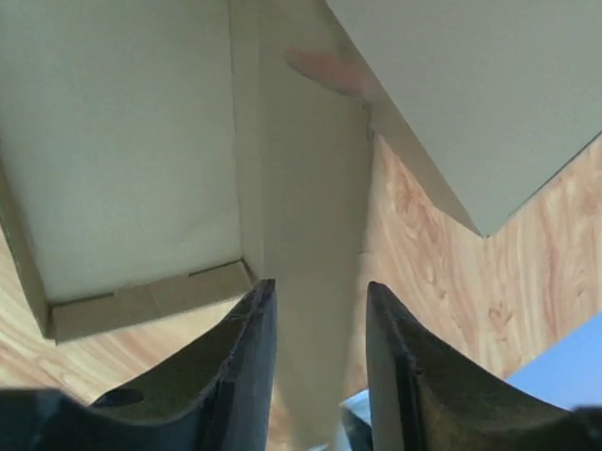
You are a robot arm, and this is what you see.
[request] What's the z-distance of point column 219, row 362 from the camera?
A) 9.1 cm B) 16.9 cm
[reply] A)
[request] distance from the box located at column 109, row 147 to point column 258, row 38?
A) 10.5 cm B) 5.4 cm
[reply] A)
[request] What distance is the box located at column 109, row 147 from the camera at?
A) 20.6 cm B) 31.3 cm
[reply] B)
